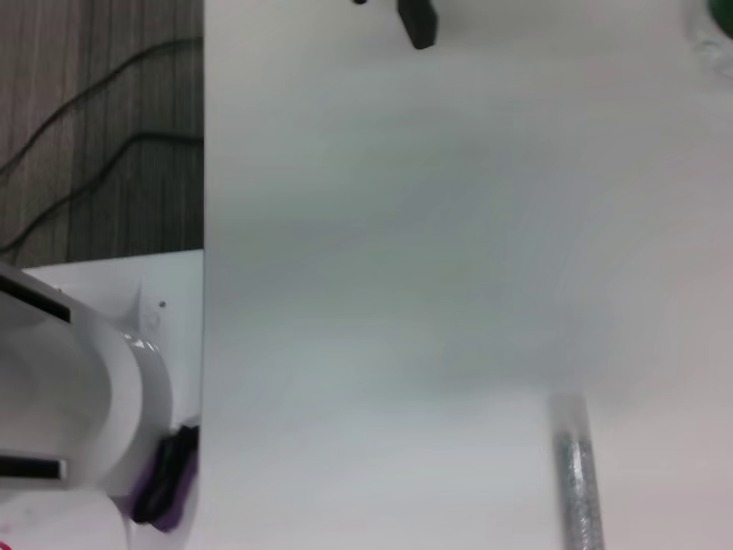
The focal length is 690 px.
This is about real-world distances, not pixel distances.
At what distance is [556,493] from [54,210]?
1212mm

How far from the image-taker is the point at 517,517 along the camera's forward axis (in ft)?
0.937

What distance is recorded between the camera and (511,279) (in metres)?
0.318

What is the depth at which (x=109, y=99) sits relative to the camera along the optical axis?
4.386ft

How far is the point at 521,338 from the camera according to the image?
12.16 inches

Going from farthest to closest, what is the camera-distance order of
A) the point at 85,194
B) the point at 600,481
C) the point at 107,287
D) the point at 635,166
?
1. the point at 85,194
2. the point at 107,287
3. the point at 635,166
4. the point at 600,481

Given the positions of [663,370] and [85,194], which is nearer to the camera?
[663,370]

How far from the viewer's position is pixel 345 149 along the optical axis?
0.349 m

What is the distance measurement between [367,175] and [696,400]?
179 mm

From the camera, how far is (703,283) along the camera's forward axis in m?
0.308

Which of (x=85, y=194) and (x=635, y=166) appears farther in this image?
(x=85, y=194)

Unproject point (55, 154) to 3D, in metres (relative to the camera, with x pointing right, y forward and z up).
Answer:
(-0.600, 1.319, 0.230)

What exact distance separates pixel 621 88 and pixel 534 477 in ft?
0.633

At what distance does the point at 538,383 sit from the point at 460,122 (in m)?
0.135

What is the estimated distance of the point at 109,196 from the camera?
1.275 m

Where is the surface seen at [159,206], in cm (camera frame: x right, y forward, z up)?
(-38.5, 125.2, 12.5)

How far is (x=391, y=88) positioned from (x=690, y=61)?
0.148m

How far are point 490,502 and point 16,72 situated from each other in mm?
1421

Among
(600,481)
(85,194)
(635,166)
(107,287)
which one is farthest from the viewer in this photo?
(85,194)

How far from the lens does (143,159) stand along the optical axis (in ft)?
4.221

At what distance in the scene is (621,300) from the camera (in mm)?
310

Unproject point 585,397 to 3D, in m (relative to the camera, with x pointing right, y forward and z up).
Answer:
(0.090, 0.298, -0.052)

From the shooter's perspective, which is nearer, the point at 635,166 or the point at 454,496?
the point at 454,496
